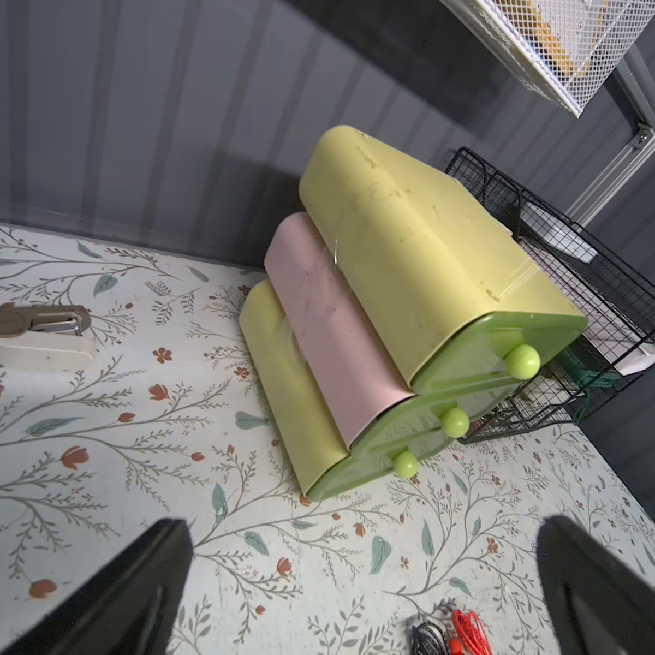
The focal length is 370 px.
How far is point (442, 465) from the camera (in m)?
0.436
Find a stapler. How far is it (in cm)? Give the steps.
Location: (32, 337)
Edges: (38, 306), (38, 368)
Span in the image = 368 − 306 = 62 px
True span ≈ 4.5 cm
Depth = focal length × true span ÷ span in the image = 370 × 4.5 ÷ 62 = 26.9 cm
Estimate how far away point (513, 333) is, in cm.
24.4
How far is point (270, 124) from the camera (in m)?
0.417
